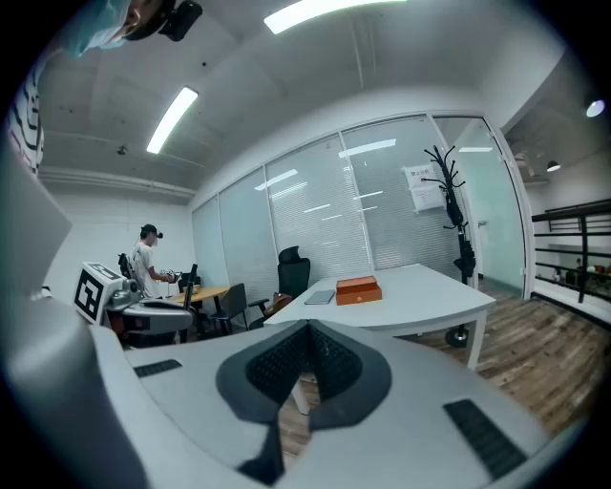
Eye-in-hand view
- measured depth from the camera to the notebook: 91 centimetres.
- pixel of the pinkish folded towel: Can't see any pinkish folded towel.
